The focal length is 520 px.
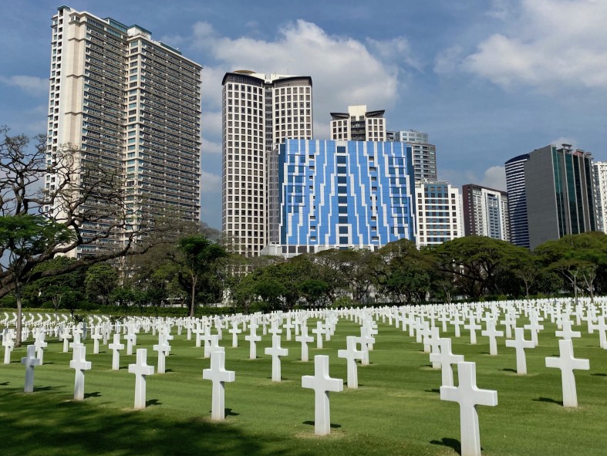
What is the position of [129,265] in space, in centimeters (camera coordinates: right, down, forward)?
(-2270, 482, 6843)

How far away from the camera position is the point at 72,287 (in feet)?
189

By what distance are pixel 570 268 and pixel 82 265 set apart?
45611 millimetres

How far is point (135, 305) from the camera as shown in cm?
6304

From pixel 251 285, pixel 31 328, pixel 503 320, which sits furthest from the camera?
pixel 251 285

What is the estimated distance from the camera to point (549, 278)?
59285 mm

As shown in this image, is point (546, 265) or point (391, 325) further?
point (546, 265)

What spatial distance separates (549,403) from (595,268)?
1820 inches

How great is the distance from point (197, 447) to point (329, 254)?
2604 inches

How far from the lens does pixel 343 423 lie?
7.09 m

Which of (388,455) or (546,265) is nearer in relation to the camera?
(388,455)

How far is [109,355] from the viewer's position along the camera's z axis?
1812 centimetres

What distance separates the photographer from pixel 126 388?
10.8 m

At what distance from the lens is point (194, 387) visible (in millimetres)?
10604

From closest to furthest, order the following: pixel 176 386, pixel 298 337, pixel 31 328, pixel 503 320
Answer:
pixel 176 386
pixel 298 337
pixel 503 320
pixel 31 328

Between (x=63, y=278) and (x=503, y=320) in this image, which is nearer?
(x=503, y=320)

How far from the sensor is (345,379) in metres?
11.1

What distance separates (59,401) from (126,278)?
215ft

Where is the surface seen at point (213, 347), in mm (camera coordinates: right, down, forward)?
(-1613, 2137, 9426)

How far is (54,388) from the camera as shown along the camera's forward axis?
1109 centimetres

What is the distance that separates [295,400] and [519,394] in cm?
374

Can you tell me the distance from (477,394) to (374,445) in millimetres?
1348

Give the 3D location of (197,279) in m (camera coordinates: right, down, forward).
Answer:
(-9.52, 4.62, 46.99)
